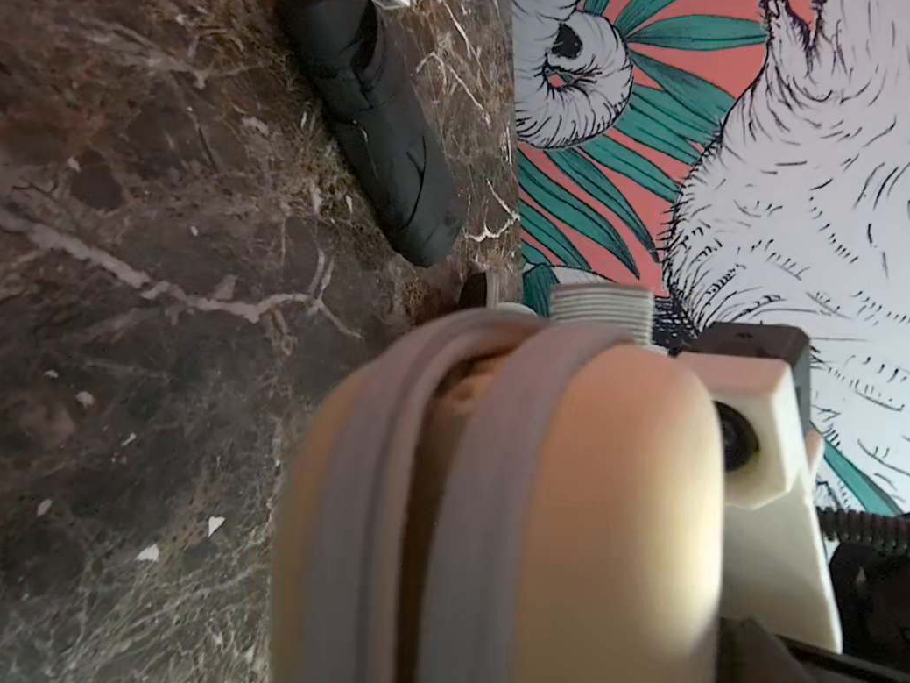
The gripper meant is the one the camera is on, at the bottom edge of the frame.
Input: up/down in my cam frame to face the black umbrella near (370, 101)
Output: up
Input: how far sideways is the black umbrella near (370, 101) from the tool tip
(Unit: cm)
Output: left by 7.8
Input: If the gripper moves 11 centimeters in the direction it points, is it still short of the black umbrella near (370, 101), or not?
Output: Yes.
